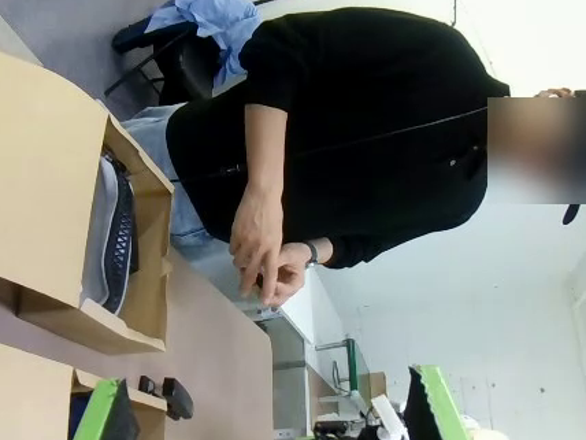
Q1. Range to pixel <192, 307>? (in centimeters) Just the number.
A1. 88

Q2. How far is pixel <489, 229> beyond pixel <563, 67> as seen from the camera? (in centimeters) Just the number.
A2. 57

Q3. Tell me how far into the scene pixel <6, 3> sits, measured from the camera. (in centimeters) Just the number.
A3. 145

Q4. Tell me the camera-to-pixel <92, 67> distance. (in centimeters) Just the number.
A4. 198

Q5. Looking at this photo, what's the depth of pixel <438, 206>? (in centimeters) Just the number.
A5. 88

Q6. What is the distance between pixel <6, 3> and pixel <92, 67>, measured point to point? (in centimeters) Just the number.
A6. 56

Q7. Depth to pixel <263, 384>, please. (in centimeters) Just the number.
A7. 119

